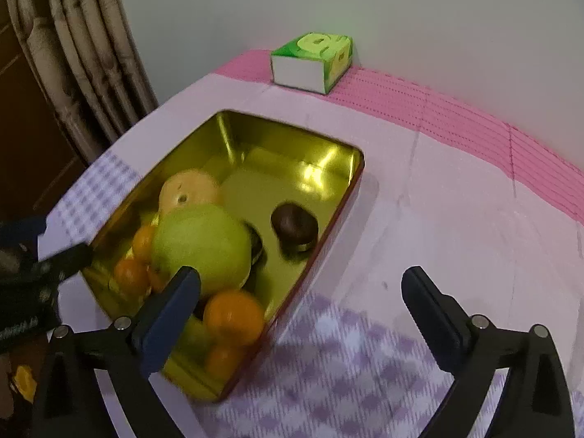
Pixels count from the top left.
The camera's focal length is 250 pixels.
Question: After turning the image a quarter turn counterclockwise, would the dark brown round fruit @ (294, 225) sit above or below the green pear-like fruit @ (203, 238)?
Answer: above

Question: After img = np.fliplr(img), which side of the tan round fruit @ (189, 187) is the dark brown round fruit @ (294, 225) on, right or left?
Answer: left

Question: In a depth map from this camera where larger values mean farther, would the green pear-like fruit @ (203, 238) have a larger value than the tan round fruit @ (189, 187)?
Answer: no

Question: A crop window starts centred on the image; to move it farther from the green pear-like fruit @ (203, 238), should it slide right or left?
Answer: right

